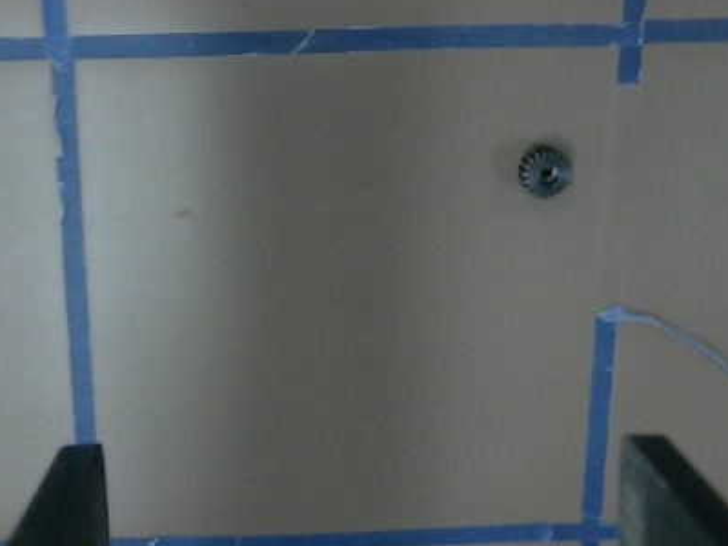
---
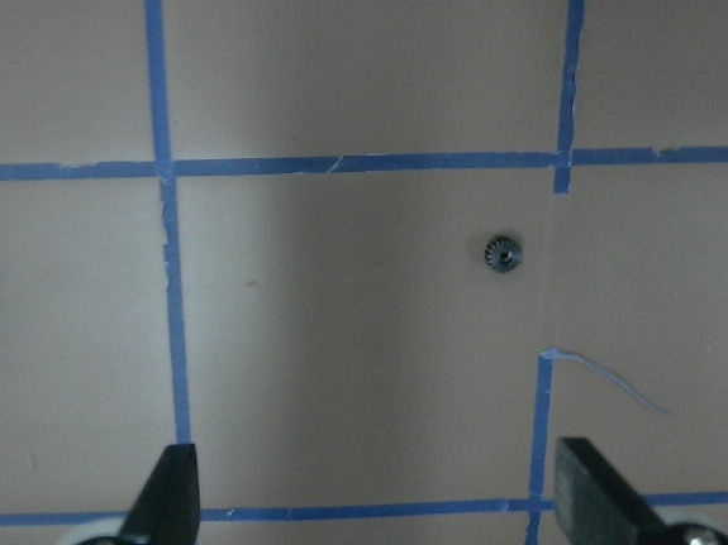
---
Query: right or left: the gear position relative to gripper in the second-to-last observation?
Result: Right
